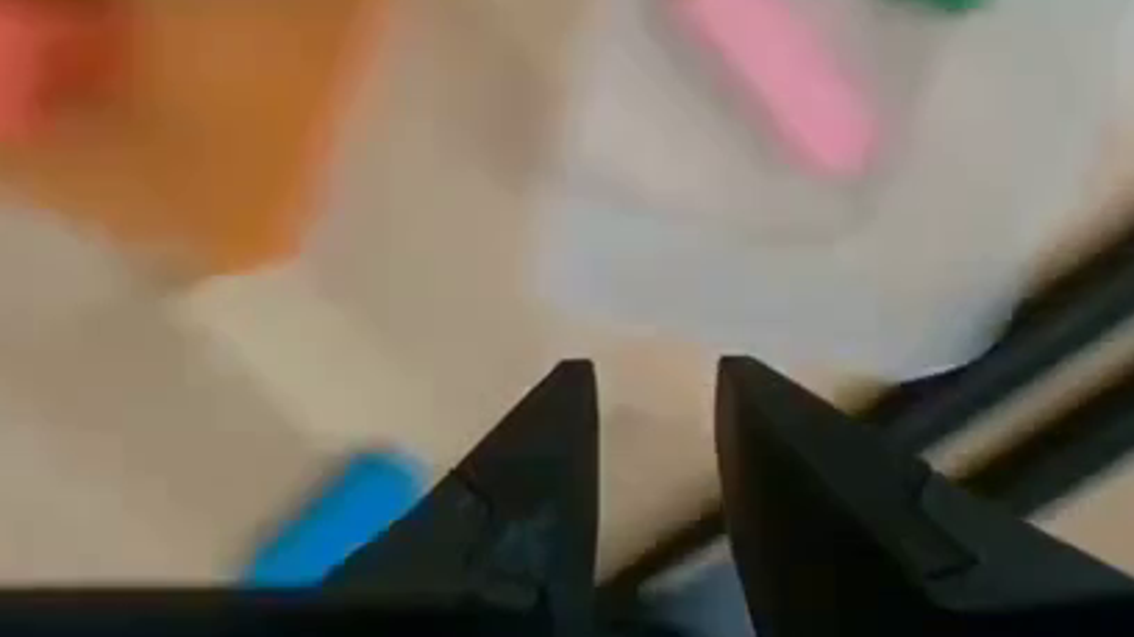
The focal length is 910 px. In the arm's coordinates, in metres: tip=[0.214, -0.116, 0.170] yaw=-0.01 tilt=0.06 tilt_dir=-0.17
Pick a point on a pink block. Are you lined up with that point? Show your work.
Pink block: at (774, 57)
Where the gripper would land: (567, 109)
Error right in the image ≈ 0.059 m
Error up in the image ≈ 0.019 m
Image right, in the arm's axes = (cos(yaw), sin(yaw)) = (cos(-0.01), sin(-0.01)) = (1.000, -0.010)
Image up, in the arm's axes = (-sin(yaw), cos(yaw)) = (0.010, 1.000)
Move = error right · image right + error up · image up = 0.059 · (1.000, -0.010) + 0.019 · (0.010, 1.000) = (0.059, 0.018) m
New position = tip + move = (0.214, -0.116) + (0.059, 0.018) = (0.273, -0.098) m
Distance to move = √(0.059² + 0.018²) = 0.062 m
Lined up (within 0.02 m)? 0.062 ≥ 0.02, so no
